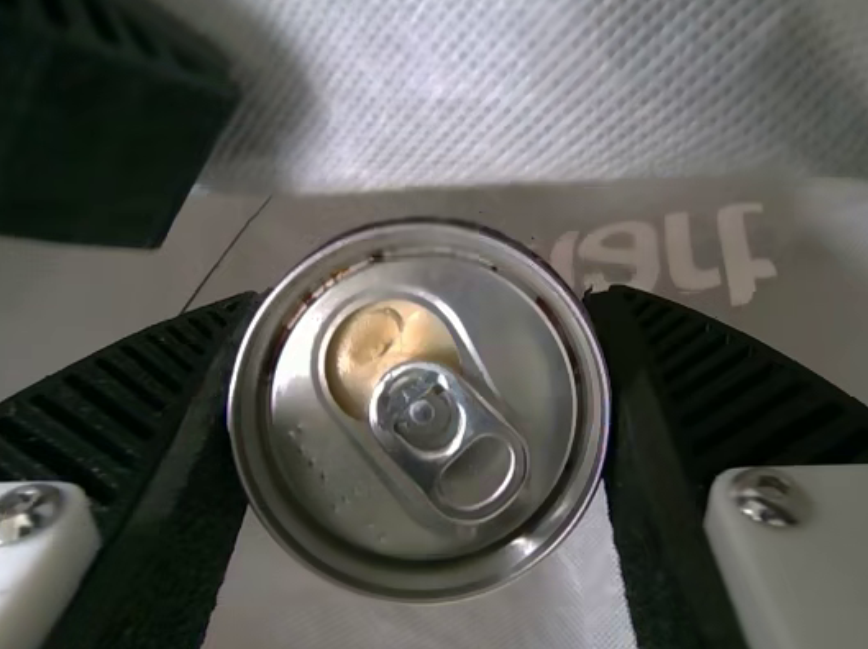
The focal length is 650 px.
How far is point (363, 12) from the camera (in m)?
0.067
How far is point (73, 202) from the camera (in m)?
0.065
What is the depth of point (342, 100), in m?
0.075
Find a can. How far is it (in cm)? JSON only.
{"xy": [419, 403], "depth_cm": 9.0}
